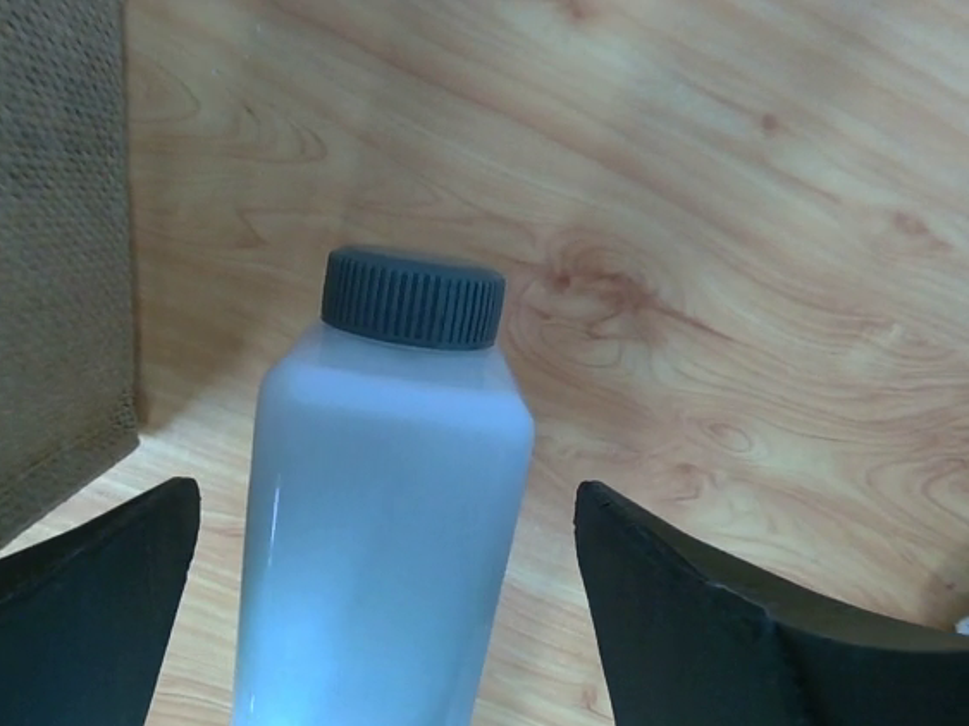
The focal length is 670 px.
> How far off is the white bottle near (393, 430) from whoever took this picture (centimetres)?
about 10.4 centimetres
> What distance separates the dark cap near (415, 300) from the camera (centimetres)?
about 11.4 centimetres
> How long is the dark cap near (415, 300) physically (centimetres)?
about 3.3 centimetres
